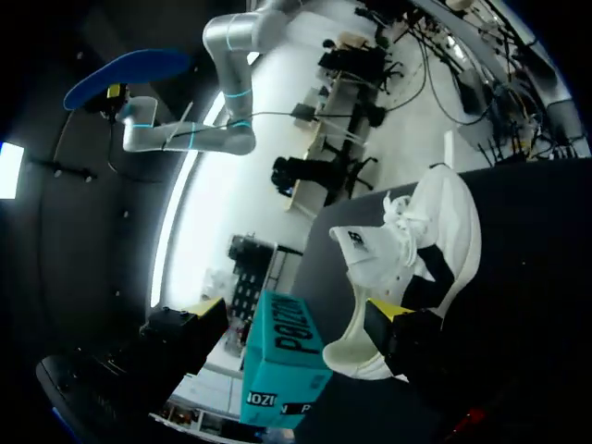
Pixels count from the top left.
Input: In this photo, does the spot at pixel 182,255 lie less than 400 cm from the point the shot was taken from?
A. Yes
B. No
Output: A
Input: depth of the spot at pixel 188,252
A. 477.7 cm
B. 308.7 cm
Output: B
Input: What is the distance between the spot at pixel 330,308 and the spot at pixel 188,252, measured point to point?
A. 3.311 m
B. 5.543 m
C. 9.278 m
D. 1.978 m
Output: A
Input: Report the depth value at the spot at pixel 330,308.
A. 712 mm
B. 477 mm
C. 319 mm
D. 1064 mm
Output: B
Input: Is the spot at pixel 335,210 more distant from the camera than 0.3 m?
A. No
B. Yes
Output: B
